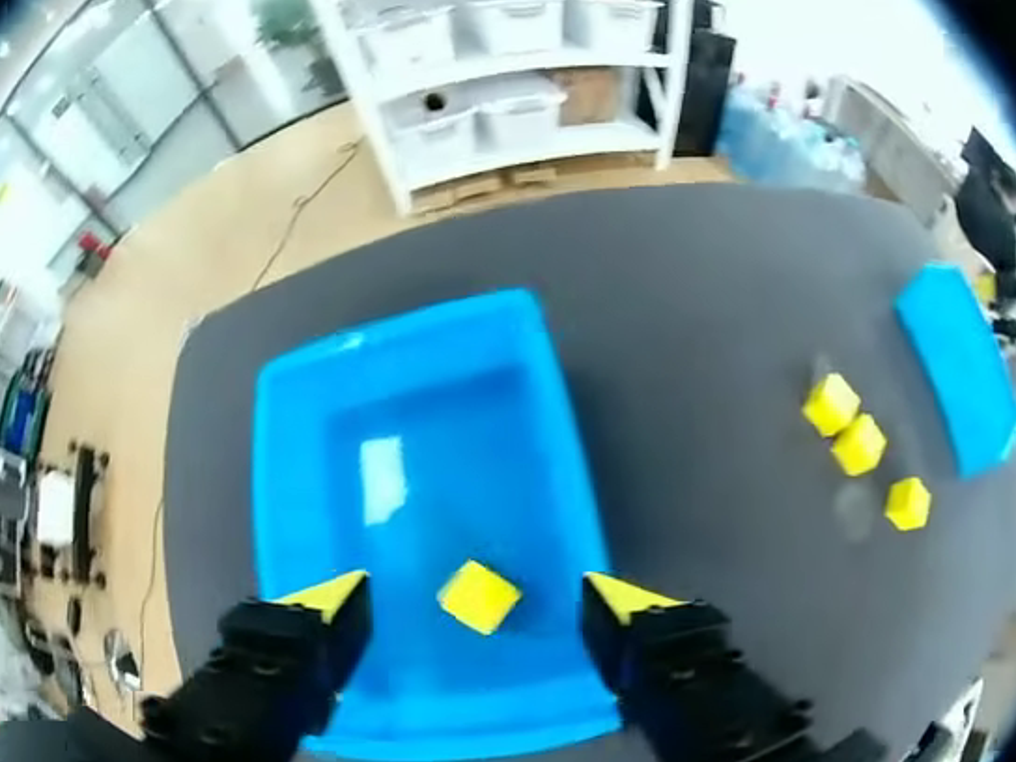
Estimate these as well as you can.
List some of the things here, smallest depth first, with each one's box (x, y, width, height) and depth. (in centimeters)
yellow cube: [439, 560, 82, 75], 19.4 cm
blue plastic tray: [252, 289, 368, 473], 25.9 cm
white storage bin: [469, 73, 97, 75], 99.0 cm
white storage bin: [385, 90, 91, 76], 100.9 cm

